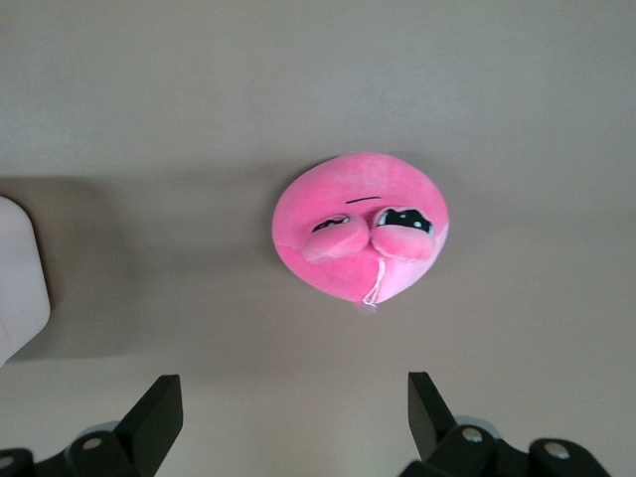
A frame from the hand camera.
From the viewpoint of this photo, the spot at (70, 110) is 45.8cm away.
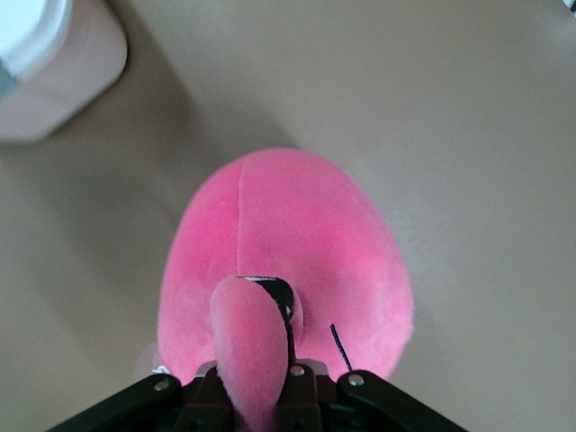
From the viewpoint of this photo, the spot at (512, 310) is 40.4cm away.
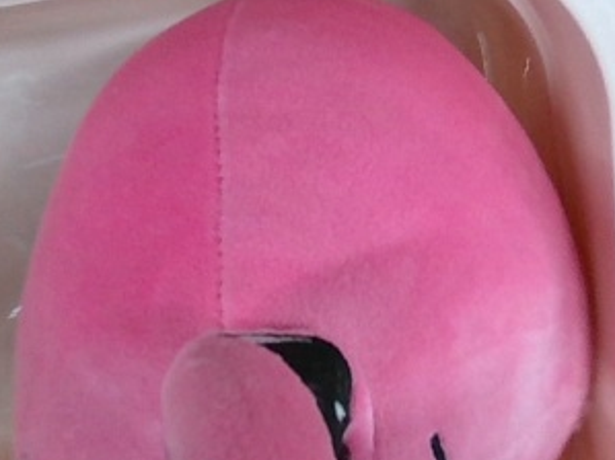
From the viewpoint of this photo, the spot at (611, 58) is 16.2cm away.
